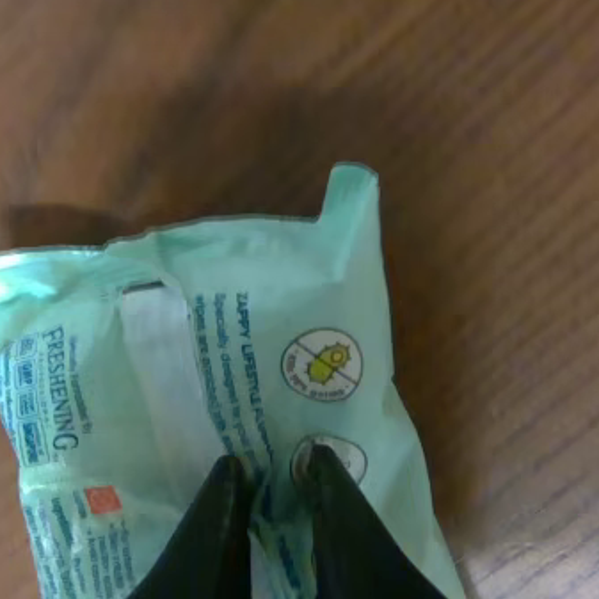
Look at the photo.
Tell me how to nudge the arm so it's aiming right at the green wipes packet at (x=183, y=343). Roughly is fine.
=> Left by 0.01 metres / up by 0.02 metres
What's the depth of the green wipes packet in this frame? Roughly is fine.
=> About 0.10 metres
